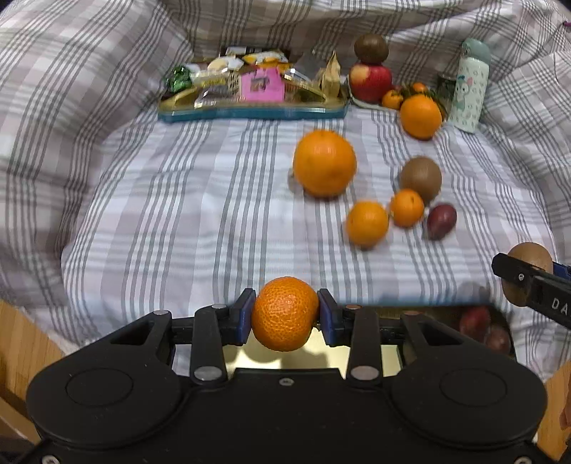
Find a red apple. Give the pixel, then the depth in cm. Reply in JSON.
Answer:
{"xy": [369, 82], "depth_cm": 37.9}

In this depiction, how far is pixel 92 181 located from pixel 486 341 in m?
0.53

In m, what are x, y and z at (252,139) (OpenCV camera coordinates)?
(-0.046, -0.123, 0.337)

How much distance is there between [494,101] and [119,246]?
679 millimetres

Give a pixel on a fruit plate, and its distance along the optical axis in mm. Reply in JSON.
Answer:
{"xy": [360, 102], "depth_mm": 402}

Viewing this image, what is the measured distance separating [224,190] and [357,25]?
0.41 metres

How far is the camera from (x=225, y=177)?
296mm

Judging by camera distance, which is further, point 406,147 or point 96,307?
point 406,147

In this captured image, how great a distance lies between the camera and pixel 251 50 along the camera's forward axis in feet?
1.42

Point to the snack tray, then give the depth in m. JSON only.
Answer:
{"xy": [249, 113], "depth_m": 0.356}

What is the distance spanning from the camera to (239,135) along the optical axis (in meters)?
0.34

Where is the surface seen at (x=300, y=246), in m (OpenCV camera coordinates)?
(0.013, 0.014, 0.252)

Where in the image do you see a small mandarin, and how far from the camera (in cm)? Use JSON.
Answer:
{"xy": [284, 313], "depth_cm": 12.0}

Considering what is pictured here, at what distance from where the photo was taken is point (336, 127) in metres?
0.36

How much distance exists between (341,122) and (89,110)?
0.36m

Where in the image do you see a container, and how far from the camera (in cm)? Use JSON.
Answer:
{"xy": [498, 318], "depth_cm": 21.3}

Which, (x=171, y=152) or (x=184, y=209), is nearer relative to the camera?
(x=184, y=209)

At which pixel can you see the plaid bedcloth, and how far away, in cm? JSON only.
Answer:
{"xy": [178, 213], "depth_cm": 26.4}

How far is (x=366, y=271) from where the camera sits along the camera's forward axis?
237mm

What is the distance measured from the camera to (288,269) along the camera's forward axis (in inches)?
9.34

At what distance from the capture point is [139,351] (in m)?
0.06

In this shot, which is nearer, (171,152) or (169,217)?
(169,217)

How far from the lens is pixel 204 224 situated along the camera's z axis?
256 millimetres
